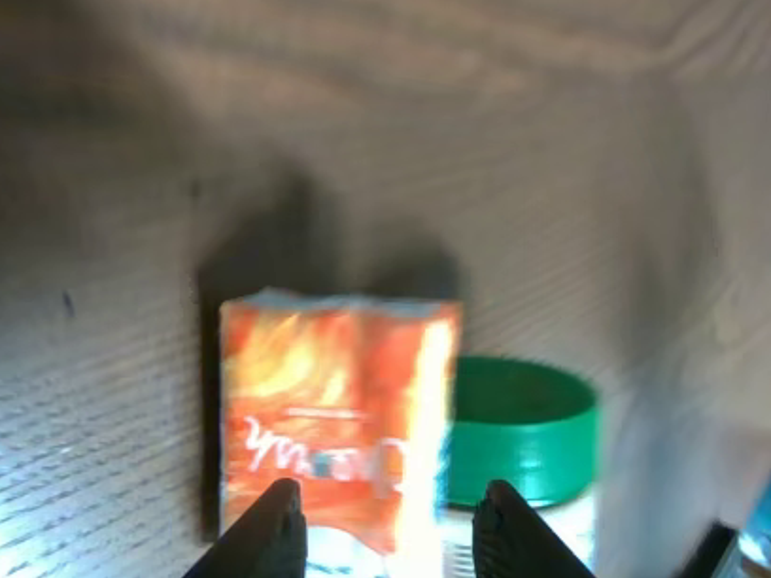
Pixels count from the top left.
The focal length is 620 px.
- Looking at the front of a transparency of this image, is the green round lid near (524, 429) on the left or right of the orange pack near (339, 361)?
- Right
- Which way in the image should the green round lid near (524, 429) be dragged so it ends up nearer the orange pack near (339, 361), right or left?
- Left
